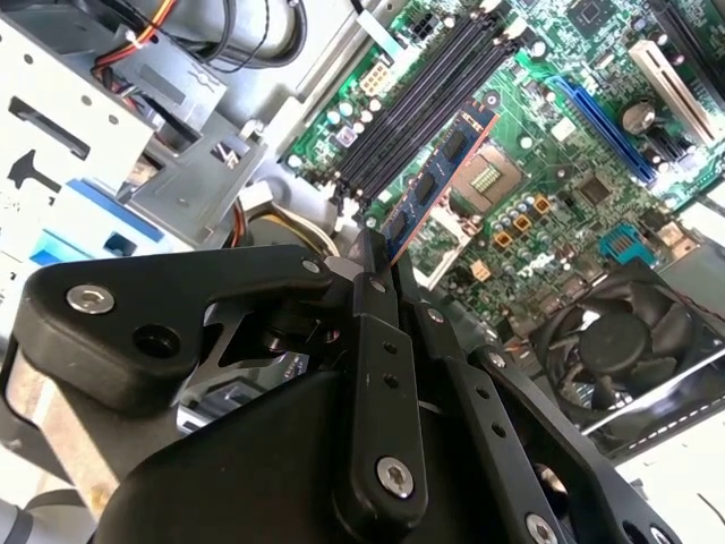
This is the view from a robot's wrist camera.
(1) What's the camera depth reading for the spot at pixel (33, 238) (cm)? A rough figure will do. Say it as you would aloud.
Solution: nineteen centimetres
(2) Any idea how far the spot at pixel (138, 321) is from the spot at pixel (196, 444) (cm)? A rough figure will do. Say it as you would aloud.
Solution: two centimetres
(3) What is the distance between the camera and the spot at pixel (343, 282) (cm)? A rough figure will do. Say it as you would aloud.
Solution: twelve centimetres
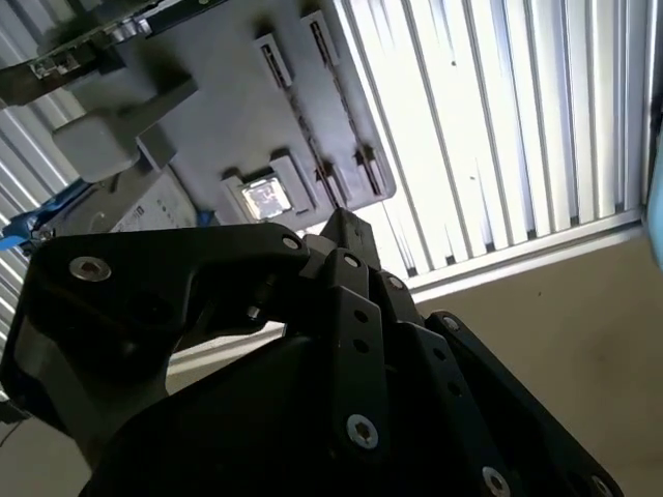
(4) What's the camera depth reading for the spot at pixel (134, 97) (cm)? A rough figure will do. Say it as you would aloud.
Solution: thirty-two centimetres
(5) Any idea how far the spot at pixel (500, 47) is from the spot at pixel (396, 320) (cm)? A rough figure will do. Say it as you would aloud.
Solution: twenty-eight centimetres
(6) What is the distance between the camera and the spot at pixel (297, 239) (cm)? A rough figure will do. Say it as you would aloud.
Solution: twelve centimetres
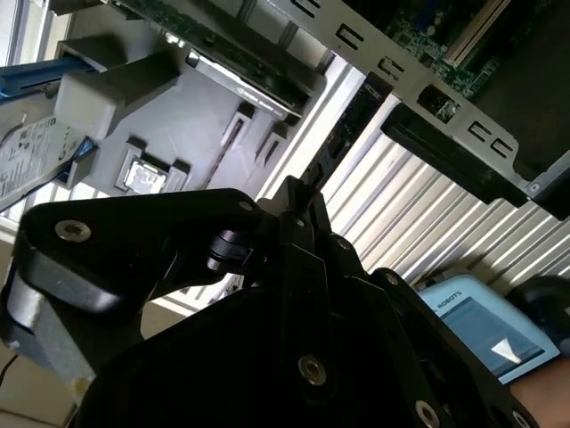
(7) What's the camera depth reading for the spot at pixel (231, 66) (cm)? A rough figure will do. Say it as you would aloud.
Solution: twenty-four centimetres
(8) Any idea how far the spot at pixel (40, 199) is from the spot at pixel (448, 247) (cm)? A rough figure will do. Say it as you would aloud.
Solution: forty-six centimetres
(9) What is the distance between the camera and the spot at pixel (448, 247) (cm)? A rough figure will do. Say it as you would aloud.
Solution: forty centimetres
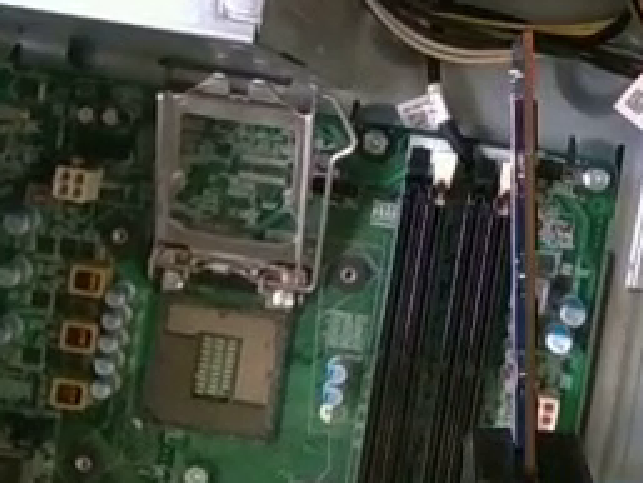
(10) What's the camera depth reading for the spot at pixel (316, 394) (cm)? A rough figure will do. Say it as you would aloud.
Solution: thirty-three centimetres
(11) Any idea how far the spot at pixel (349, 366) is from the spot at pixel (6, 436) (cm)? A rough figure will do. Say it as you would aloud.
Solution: eleven centimetres
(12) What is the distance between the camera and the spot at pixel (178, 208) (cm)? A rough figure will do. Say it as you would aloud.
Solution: thirty-three centimetres
